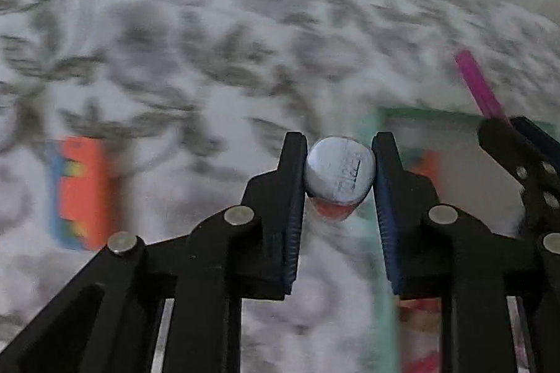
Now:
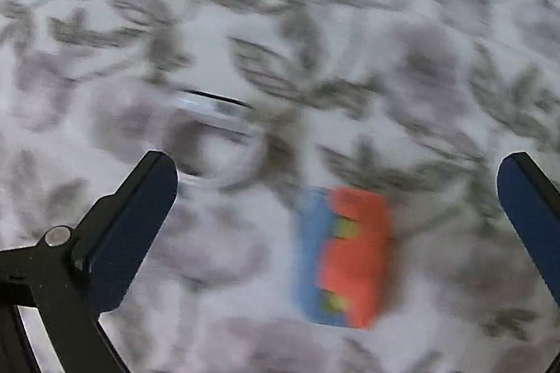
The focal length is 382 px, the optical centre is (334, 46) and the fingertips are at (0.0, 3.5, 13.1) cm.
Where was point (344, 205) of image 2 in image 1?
[70, 150]
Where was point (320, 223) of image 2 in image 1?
[56, 166]
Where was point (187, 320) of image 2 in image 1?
out of view
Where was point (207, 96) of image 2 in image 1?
out of view
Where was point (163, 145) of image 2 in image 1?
out of view
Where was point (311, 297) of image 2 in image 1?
[60, 228]
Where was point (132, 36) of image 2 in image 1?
out of view
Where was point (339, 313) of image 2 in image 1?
[80, 238]
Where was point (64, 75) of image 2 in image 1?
out of view
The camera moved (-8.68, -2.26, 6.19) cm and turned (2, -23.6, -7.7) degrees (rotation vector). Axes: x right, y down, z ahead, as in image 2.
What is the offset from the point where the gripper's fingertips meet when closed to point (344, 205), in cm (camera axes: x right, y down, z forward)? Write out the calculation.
Match in image 1: (70, 150)
Lens distortion: too large to triangulate
Depth by eye ~ 17.2 cm
Right of the camera ~ 0.5 cm
Down from the camera ~ 7.6 cm
Offset = (right, down, depth) - fingertips = (0.5, 7.6, 17.2) - (0.0, 3.5, 13.1) = (0.5, 4.1, 4.1) cm
Between the fingers? no
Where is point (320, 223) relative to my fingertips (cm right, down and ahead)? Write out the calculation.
Match in image 1: (56, 166)
Lens distortion: large, but it mostly cancels out here
Without the rotation = (56, 166) rotated by (-2, 23.6, 7.7) degrees = (237, 136)
Shift in y = 136 - 223 = -87 px
Pixels from centre = 136 - 46 = 90 px
Depth = (focal length * move down - pixels from centre * move ahead) / shift = (382 * (-2.26) - 90 * 6.19) / (-87) = (-863.32 - 557.1) / (-87) = -1420.42 / (-87) = 16.3 cm
Right of the camera ~ -0.6 cm
Down from the camera ~ 8.2 cm
Offset = (right, down, depth) - fingertips = (-0.6, 8.2, 16.3) - (0.0, 3.5, 13.1) = (-0.6, 4.7, 3.2) cm
Between the fingers? no
